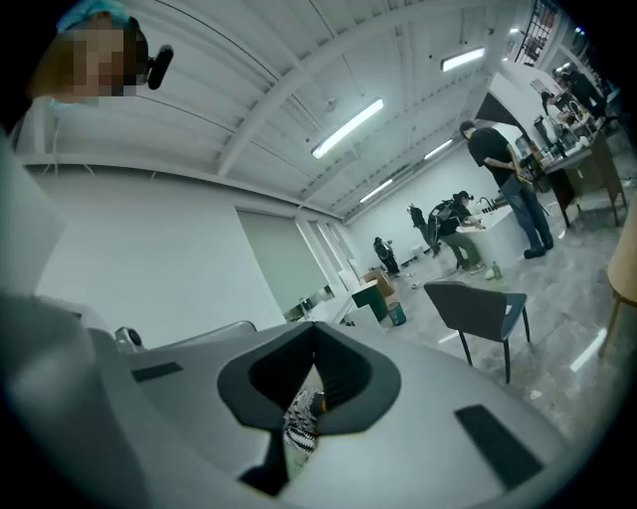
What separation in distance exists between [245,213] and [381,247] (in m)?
3.764

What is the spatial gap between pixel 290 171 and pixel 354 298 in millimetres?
2296

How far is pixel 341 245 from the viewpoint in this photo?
14.974 ft

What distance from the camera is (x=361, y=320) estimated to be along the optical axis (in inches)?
57.91

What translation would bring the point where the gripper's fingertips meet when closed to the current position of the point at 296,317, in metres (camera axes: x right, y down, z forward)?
(-0.263, 0.846, 1.727)

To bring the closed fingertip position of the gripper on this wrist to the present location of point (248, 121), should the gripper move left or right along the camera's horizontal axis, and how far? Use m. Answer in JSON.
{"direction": "left", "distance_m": 0.692}

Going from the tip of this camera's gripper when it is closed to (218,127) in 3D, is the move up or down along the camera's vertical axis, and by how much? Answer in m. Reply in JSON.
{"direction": "up", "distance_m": 1.309}

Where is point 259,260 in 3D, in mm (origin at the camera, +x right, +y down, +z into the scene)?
(-739, 163, 1852)

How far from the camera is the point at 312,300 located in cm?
236.1

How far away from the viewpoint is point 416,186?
13.601 feet

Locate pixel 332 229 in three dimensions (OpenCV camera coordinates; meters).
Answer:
(0.494, -0.596, 4.625)

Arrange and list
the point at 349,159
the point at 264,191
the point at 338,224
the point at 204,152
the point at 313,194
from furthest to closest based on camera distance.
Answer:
1. the point at 338,224
2. the point at 313,194
3. the point at 349,159
4. the point at 264,191
5. the point at 204,152

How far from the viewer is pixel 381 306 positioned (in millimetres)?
2215

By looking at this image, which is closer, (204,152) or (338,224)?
(204,152)

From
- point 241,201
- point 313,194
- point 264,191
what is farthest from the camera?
point 313,194

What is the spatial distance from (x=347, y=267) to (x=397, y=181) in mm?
3281

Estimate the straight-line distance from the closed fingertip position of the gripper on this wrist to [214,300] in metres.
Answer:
1.299

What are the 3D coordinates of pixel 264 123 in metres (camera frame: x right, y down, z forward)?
(-0.609, -1.442, 1.392)

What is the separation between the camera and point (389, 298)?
297.8cm

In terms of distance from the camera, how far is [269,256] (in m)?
2.035

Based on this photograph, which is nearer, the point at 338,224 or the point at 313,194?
the point at 313,194

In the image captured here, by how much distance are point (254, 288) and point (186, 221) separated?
93.8cm

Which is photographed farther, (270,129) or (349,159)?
(349,159)

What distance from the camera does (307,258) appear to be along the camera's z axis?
2812 millimetres

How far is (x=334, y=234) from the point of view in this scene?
4.588m

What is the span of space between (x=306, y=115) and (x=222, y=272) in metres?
2.053

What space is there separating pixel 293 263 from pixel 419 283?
2.603 meters
